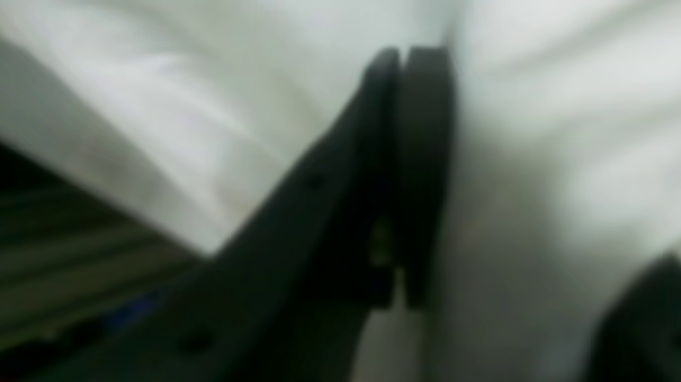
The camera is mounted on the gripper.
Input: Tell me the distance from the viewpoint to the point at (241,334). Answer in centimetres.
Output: 6.4
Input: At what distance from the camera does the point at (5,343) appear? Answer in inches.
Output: 13.6
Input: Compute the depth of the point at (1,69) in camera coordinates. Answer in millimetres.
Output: 290
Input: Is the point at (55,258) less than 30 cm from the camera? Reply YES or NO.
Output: NO.
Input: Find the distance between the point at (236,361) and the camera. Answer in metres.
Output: 0.060
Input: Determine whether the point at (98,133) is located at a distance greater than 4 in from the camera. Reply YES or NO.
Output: YES.
